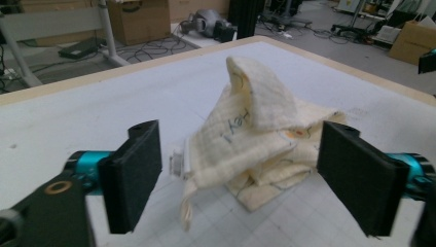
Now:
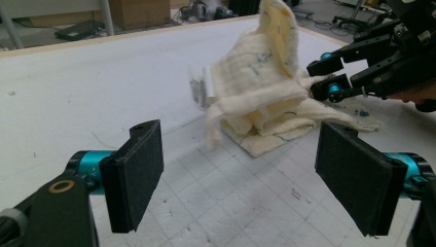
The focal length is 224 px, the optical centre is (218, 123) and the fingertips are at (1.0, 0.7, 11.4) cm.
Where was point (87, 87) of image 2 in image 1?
[85, 137]
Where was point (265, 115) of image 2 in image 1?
[258, 169]
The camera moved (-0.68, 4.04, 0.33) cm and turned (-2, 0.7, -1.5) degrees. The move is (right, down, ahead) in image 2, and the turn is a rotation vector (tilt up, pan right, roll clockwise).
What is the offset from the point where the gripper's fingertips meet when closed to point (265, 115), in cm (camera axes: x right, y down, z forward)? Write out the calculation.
Same point in image 1: (258, 169)
Lens distortion: small
Corrected for the turn = (258, 169) rotated by (2, -0.7, 1.5) degrees = (254, 162)
Parallax in y = 162 - 115 = 47 px
Pixels from centre = 162 - 123 = 39 px
Depth = (focal length * move down - pixels from centre * move ahead) / parallax = (224 * 4.04 - 39 * 0.33) / 47 = (904.96 - 12.87) / 47 = 892.09 / 47 = 19.0 cm
Right of the camera = (x - centre x) * depth / focal length = (265 - 218) * 19.0 / 224 = 4.0 cm
Down from the camera = (y - centre y) * depth / focal length = (115 - 123) * 19.0 / 224 = -0.7 cm
Offset = (right, down, depth) - fingertips = (4.0, -0.7, 19.0) - (1.0, 0.7, 11.4) = (3.0, -1.4, 7.6) cm
Between the fingers? no
